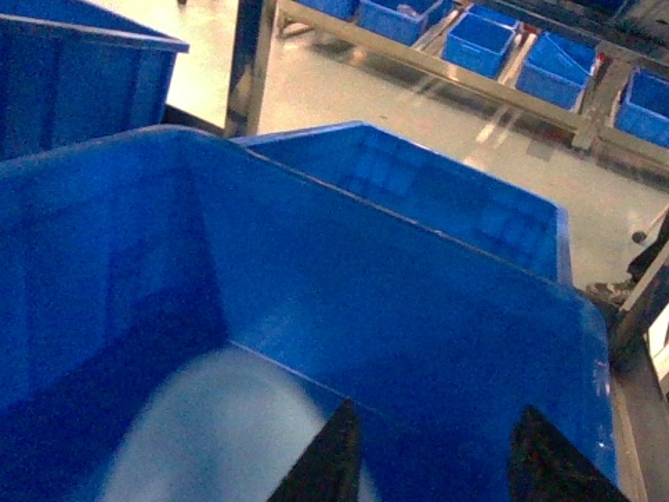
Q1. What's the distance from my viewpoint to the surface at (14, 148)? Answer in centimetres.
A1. 72.0cm.

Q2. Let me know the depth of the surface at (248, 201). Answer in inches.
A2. 16.2in.

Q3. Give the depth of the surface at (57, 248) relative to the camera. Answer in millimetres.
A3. 334mm.

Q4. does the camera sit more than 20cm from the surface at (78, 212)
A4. Yep.

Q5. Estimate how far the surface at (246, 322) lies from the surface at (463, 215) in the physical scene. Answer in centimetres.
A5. 46.7cm.

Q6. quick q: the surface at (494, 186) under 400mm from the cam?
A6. Nope.

